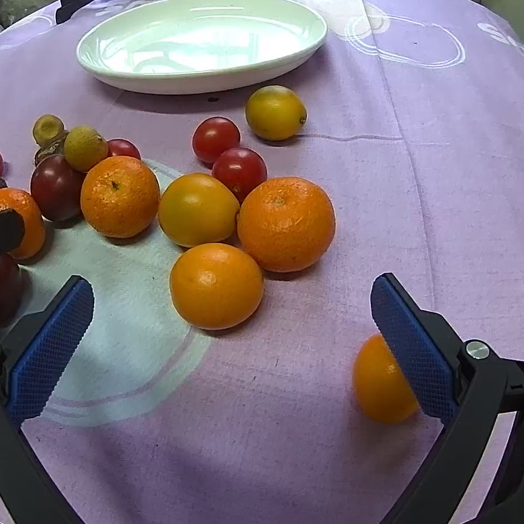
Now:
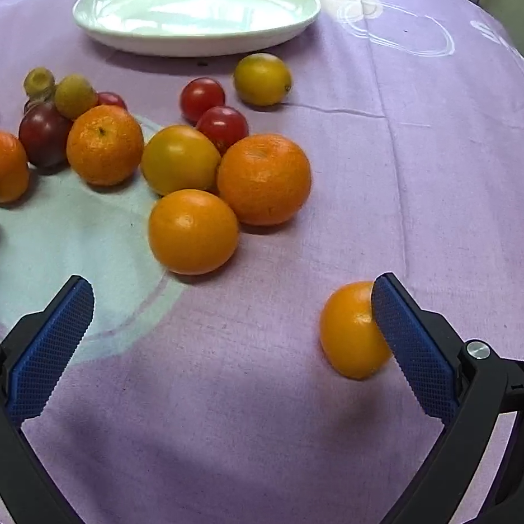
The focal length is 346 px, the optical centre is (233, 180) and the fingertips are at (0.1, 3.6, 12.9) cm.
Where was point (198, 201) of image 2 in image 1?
[219, 255]
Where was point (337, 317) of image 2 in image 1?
[369, 362]
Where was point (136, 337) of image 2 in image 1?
[164, 395]
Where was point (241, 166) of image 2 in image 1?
[261, 216]
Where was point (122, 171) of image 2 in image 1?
[139, 224]
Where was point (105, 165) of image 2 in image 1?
[121, 221]
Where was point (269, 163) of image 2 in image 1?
[289, 210]
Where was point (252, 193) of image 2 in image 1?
[274, 244]
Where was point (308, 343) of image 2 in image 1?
[340, 390]
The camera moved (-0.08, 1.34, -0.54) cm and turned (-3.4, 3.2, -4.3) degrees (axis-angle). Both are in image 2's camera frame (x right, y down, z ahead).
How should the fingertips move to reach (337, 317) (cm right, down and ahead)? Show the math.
Match in image 1: (369, 362)
Lens distortion: too large to triangulate
Estimated depth ≈ 11.9 cm
Right of the camera ≈ 3.9 cm
Down from the camera ≈ 5.2 cm
From the fingertips = (right, down, depth) - fingertips = (3.9, 5.2, 11.9) - (0.1, 3.6, 12.9) = (3.8, 1.6, -1.0) cm
Would closing now pinch that exact spot? maybe
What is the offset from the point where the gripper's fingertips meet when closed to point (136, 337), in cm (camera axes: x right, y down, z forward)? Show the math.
Match in image 1: (164, 395)
Lens distortion: too large to triangulate
Estimated depth ≈ 13.1 cm
Right of the camera ≈ -4.1 cm
Down from the camera ≈ 6.6 cm
From the fingertips = (right, down, depth) - fingertips = (-4.1, 6.6, 13.1) - (0.1, 3.6, 12.9) = (-4.2, 3.0, 0.2) cm
Would closing now pinch that exact spot? no
